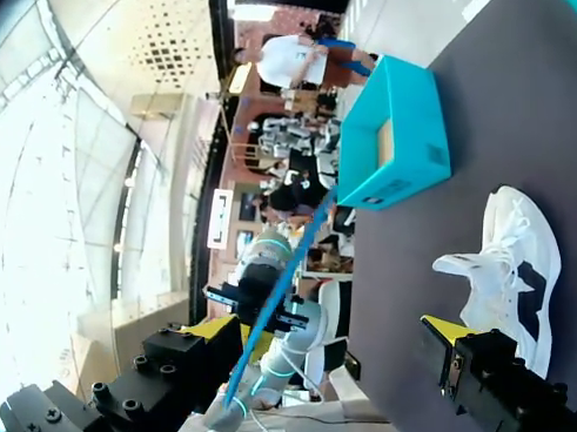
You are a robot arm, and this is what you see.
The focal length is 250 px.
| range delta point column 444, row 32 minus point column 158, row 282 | -4.70 m |
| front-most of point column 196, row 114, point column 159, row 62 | Point column 159, row 62 |
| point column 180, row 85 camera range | 5.77 m |
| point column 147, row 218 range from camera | 5.78 m |
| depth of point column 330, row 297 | 1.46 m |
